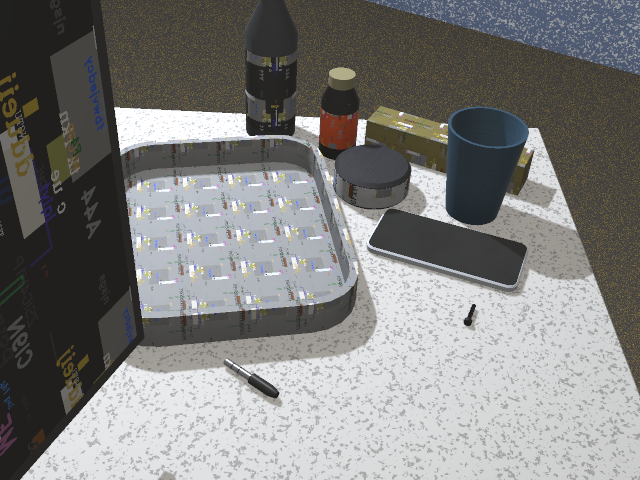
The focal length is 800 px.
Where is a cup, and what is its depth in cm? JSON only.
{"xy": [481, 165], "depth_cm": 79.6}
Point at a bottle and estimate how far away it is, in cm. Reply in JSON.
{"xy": [339, 113], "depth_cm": 90.1}
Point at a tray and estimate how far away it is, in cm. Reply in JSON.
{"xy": [236, 239], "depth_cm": 81.2}
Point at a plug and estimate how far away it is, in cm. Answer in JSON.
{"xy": [253, 379], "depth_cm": 66.1}
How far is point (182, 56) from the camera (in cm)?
295.4
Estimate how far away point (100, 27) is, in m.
0.444
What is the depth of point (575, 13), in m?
3.014
